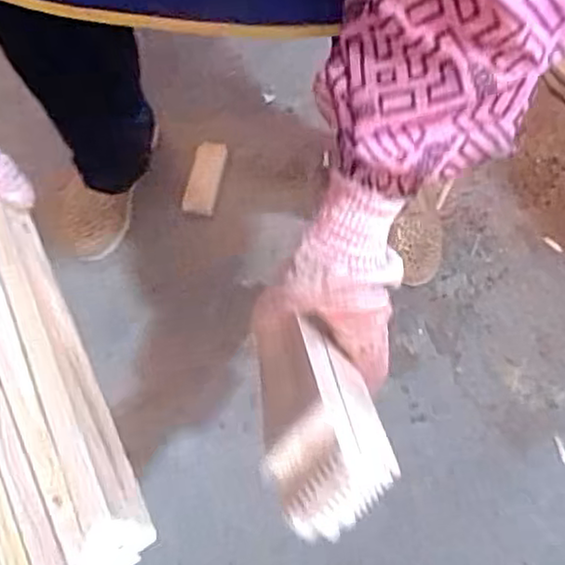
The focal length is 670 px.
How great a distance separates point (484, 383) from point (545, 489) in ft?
0.485

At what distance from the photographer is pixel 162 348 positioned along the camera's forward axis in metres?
0.856

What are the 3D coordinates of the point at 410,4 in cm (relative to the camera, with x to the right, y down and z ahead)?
(6.6, -13.8, 35.4)

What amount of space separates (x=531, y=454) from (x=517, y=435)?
0.029 metres

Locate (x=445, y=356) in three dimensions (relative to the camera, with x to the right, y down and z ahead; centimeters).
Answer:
(21.1, 9.8, 84.0)

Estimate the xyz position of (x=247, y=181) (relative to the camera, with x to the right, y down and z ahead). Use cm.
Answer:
(-4.6, -13.2, 94.5)

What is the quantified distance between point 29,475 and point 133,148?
683 mm

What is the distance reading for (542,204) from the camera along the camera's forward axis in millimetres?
918

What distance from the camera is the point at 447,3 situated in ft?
1.135

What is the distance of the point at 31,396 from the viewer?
0.345m

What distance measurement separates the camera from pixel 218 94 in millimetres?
988

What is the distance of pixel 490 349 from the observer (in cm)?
83.2

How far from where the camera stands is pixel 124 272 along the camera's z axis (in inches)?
35.27

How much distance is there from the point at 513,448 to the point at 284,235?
15.78 inches

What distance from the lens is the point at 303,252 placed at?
0.441 meters

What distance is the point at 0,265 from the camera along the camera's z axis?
1.352ft

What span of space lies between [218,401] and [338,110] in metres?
0.506
